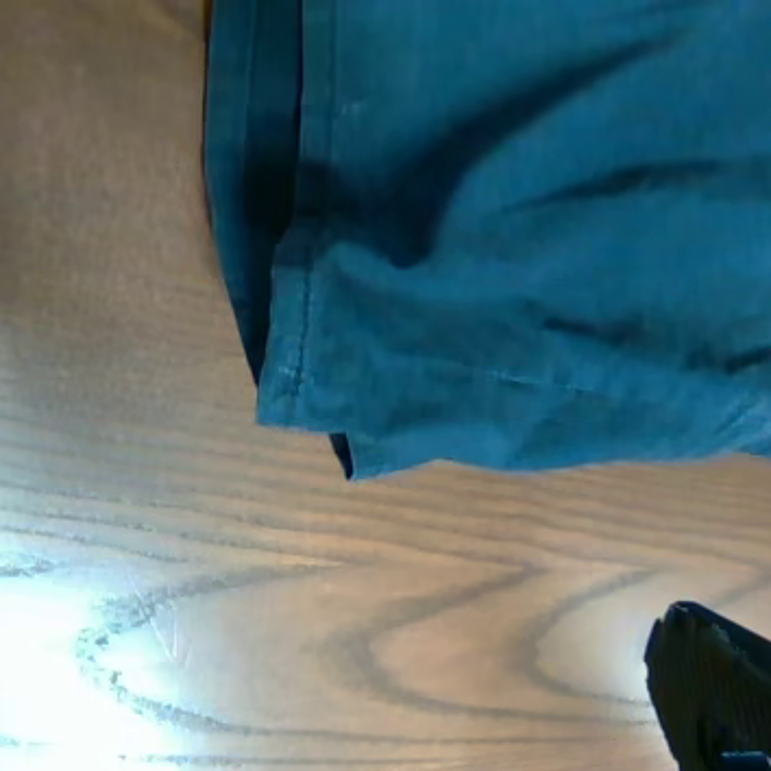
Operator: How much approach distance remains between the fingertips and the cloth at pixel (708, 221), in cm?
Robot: Roughly 26.0 centimetres.
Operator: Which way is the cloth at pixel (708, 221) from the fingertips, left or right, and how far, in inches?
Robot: 7.2 inches right, approximately.
